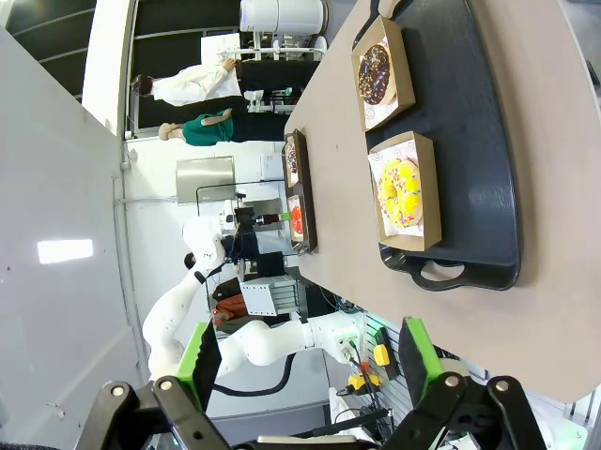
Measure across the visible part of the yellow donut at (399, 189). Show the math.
Real size: about 8.9 cm
Edge pixels: (397, 158), (402, 226)
Apparent size = sqrt((402 - 397)^2 + (226 - 158)^2) = 68 px
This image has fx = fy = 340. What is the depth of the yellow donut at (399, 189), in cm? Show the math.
Distance = focal length * real size / apparent size = 340 * 8.9 / 68 = 44.5 cm
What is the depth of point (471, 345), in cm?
35.9
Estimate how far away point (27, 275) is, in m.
1.75
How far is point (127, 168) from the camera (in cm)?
400.7
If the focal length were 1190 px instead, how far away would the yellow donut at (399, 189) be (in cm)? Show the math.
Distance = focal length * real size / apparent size = 1190 * 8.9 / 68 = 155.8 cm
